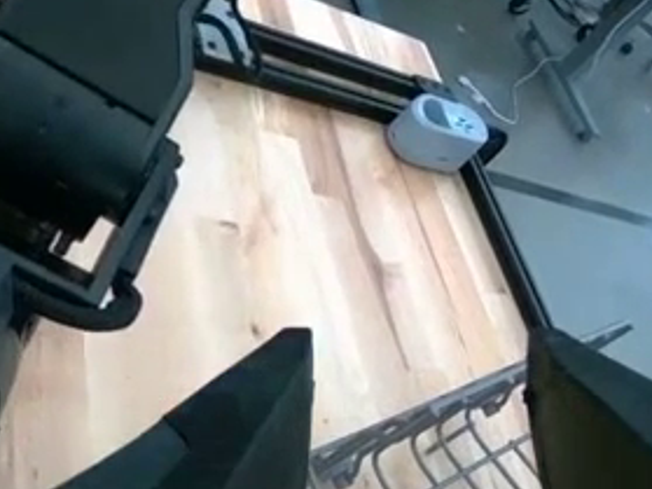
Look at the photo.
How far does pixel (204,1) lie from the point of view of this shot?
It's roughly 11 inches from the lens.
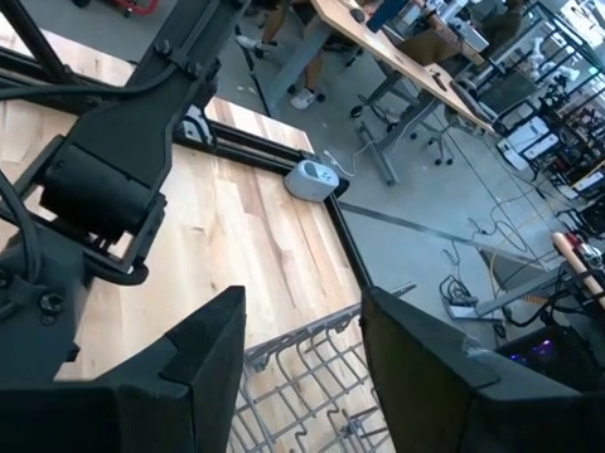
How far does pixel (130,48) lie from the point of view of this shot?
It's roughly 82 inches from the lens.
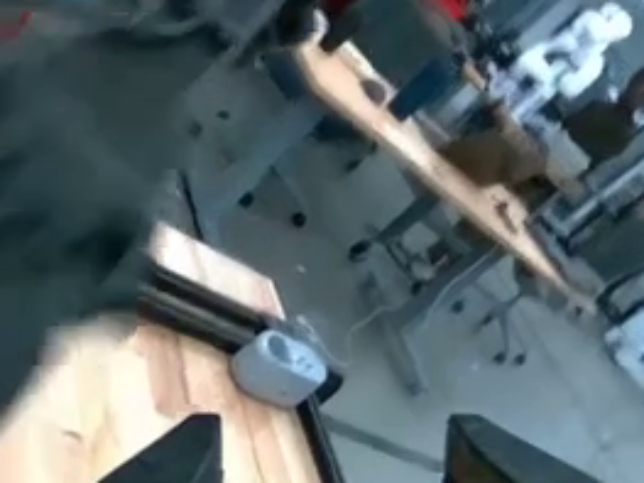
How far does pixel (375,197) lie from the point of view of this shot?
It's roughly 176 inches from the lens.
